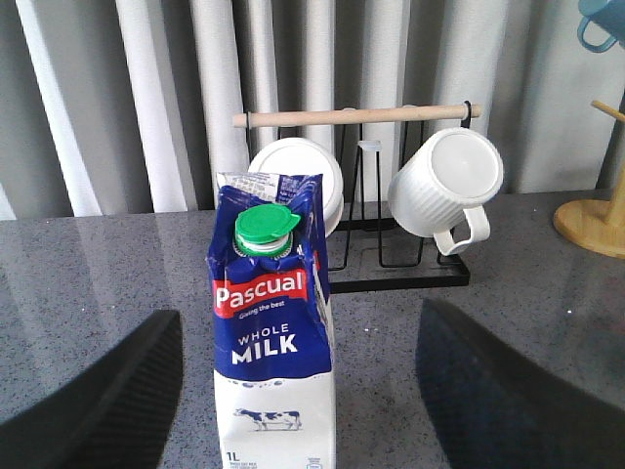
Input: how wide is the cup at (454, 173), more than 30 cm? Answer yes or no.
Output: no
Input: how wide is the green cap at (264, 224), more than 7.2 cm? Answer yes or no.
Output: no
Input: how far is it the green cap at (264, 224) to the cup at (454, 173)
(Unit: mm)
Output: roughly 235 mm
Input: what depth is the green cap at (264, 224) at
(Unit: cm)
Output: 24.4 cm, roughly.
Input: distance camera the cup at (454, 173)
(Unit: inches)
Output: Approximately 16.6 in.
